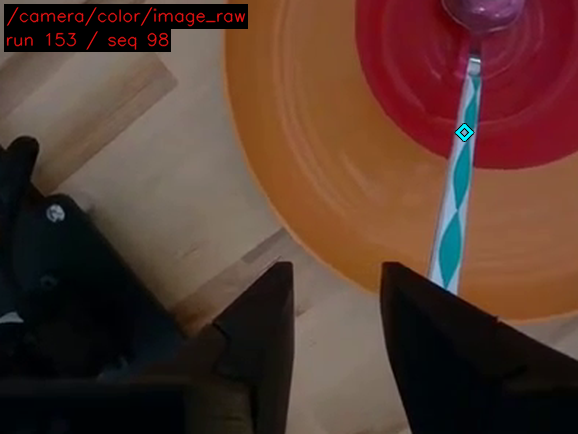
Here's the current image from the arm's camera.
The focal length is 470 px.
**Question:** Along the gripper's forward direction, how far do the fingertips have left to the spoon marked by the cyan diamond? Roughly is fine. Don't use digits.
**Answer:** Four inches

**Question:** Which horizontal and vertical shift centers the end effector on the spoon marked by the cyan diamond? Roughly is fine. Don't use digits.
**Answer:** Two inches to the right, one inch up

